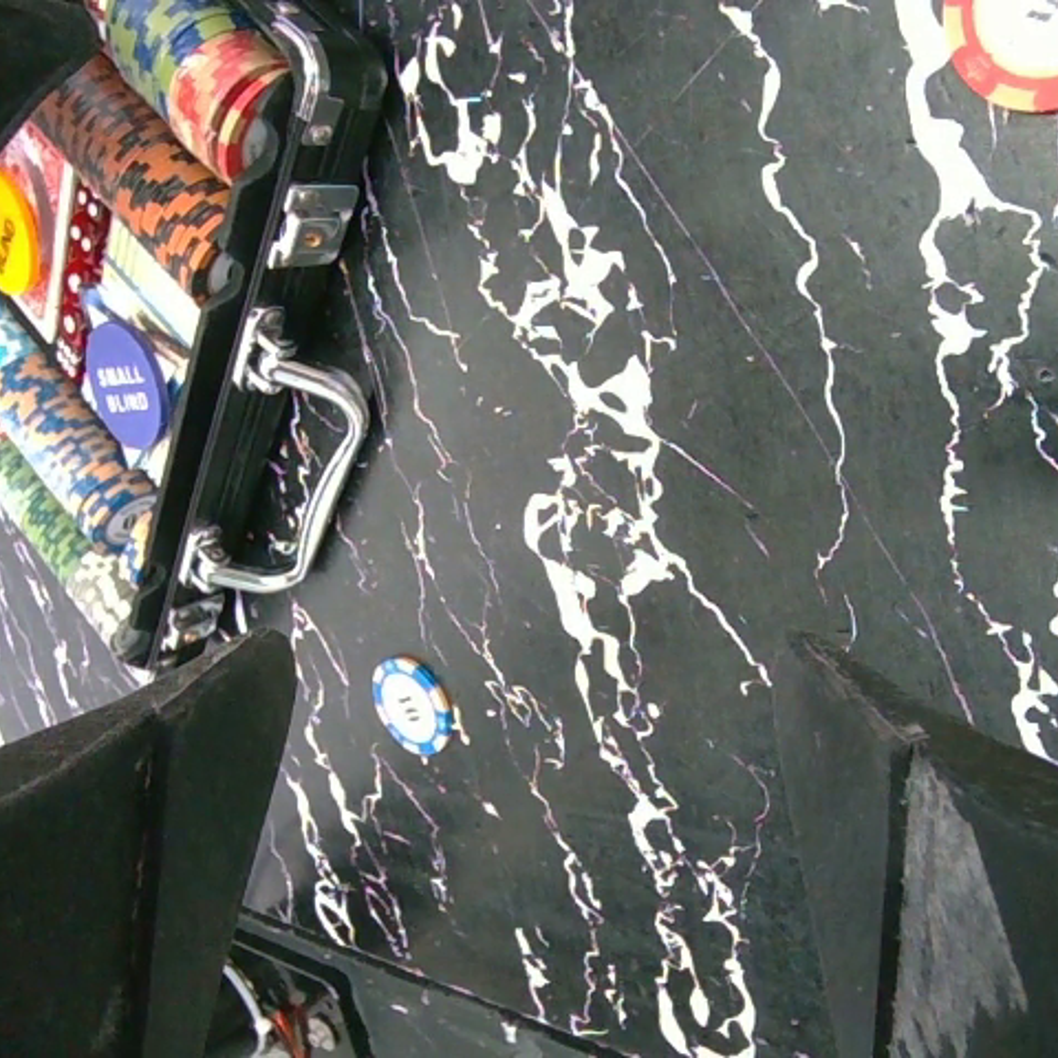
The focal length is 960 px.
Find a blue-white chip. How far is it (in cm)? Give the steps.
Position in the image: (408, 695)
Edges: (377, 669), (449, 741)
Size in the image = sqrt((449 - 377)^2 + (741 - 669)^2) = 102 px
True size: about 4.0 cm
Depth = focal length * true size / size in the image = 960 * 4.0 / 102 = 37.6 cm
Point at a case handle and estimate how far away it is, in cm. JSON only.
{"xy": [274, 373], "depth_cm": 30.4}
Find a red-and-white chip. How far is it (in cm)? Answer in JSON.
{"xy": [1045, 54], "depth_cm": 17.5}
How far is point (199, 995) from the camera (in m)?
0.113
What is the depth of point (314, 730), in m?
0.415
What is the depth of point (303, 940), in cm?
48.8
